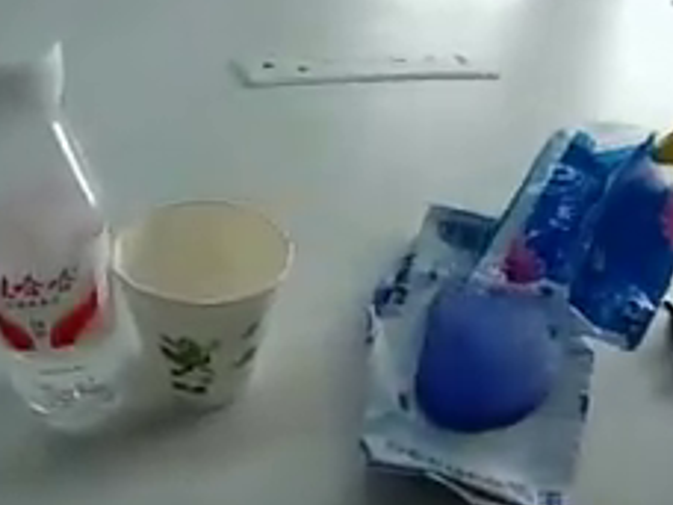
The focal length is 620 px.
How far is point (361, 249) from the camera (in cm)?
39.2
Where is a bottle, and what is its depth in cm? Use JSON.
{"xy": [33, 220], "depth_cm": 18.6}
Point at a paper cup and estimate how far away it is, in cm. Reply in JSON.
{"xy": [205, 264], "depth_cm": 27.7}
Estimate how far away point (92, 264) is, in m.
0.208
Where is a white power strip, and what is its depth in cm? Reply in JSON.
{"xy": [264, 72], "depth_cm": 55.8}
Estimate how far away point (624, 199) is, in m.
0.321
